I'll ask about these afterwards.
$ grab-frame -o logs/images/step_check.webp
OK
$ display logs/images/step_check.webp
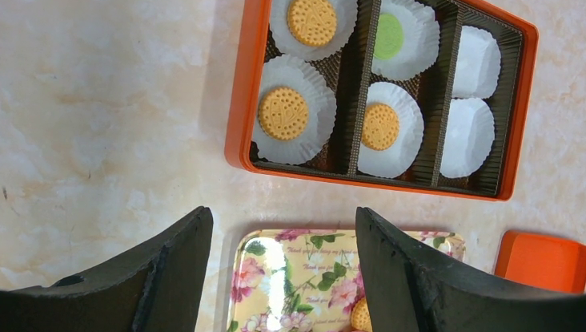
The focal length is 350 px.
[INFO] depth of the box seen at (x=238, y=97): 28.9 cm
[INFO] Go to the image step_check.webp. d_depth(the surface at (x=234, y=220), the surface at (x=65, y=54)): 6.6 cm
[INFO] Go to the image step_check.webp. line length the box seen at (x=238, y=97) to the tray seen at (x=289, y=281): 18.6 cm
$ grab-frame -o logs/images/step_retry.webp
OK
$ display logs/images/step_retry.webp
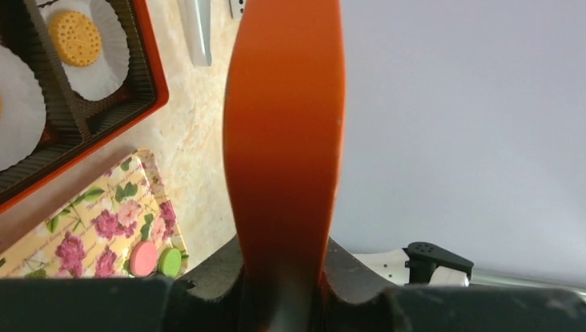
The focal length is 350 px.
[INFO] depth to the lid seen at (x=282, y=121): 5.3 cm
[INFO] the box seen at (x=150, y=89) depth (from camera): 36.8 cm
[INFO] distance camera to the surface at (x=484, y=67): 72.9 cm
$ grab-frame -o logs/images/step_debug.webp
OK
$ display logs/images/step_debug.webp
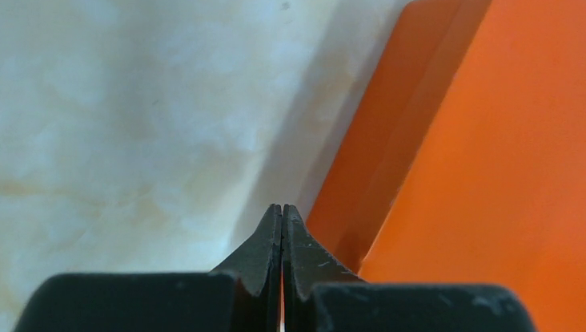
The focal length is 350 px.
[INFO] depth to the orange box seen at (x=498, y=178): 14.7 cm
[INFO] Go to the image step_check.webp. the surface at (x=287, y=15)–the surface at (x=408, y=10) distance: 14.0 cm
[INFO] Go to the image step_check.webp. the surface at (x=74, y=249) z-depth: 26.6 cm
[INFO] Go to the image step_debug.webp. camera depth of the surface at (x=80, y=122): 14.9 cm
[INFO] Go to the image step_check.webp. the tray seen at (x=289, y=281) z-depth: 34.5 cm
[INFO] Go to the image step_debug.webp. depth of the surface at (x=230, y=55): 16.6 cm
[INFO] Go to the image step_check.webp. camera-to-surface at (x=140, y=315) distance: 7.3 cm
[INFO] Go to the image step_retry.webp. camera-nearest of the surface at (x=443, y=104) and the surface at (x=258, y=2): The surface at (x=258, y=2)
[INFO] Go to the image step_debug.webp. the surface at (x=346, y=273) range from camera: 8.0 cm
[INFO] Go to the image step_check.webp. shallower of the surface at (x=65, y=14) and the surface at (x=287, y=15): The surface at (x=65, y=14)
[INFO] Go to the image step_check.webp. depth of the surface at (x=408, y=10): 36.9 cm
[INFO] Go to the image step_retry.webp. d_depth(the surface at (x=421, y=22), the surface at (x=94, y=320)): 69.2 cm
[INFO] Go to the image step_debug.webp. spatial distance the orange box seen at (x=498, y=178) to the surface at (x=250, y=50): 12.5 cm
